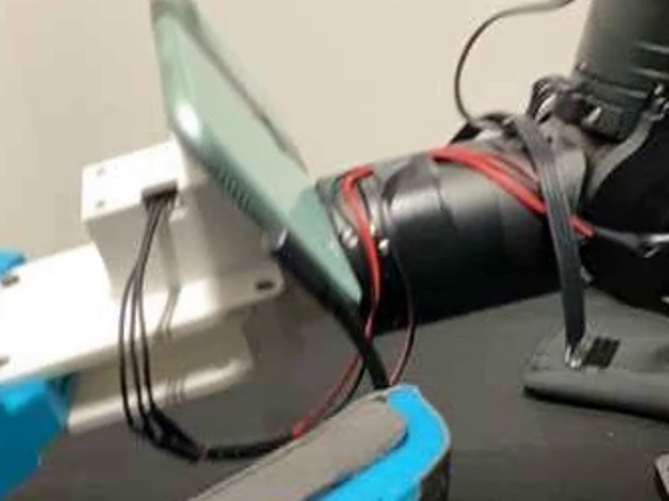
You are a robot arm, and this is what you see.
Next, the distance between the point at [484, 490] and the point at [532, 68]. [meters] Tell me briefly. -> Roughly 0.376m in a straight line.
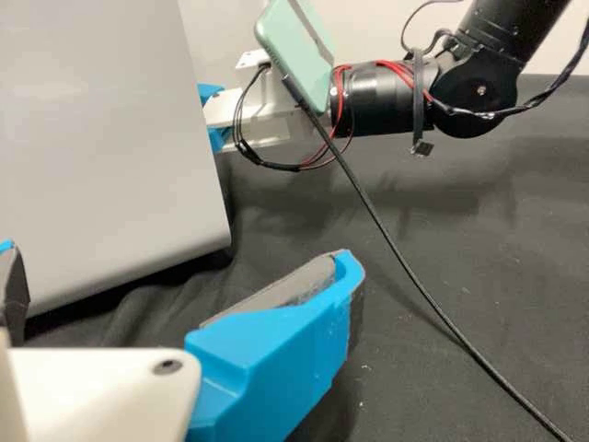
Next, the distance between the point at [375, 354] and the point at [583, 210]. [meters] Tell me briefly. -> Roughly 0.265m in a straight line.
